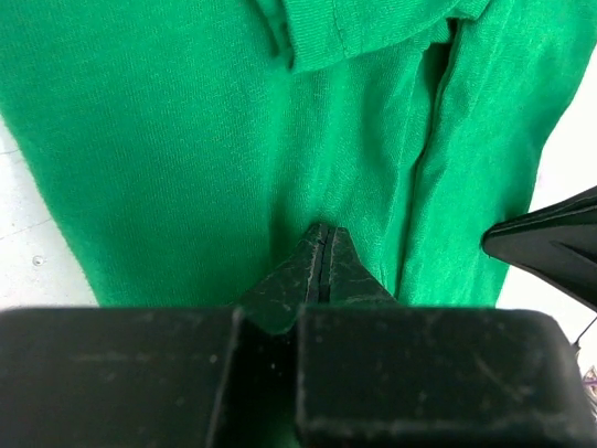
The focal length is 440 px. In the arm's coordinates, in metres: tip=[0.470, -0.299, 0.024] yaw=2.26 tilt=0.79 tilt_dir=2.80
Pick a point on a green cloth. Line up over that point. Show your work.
Green cloth: pixel (222, 84)
Where the gripper would land: (325, 233)
Offset right in the image ~ -0.030 m
Offset up in the image ~ 0.058 m
Image right, in the arm's axes = (cos(yaw), sin(yaw)) = (cos(2.26), sin(2.26)) = (-0.636, 0.772)
Image up, in the arm's axes = (-sin(yaw), cos(yaw)) = (-0.772, -0.636)
Move = offset right * image right + offset up * image up = -0.030 * (-0.636, 0.772) + 0.058 * (-0.772, -0.636) = (-0.026, -0.060) m
New position = tip + move = (0.470, -0.299) + (-0.026, -0.060) = (0.444, -0.359) m
Length of the move = sqrt((-0.026)**2 + (-0.060)**2) = 0.065 m
Lined up before moving (within 0.02 m)? 0.065 >= 0.02, so no
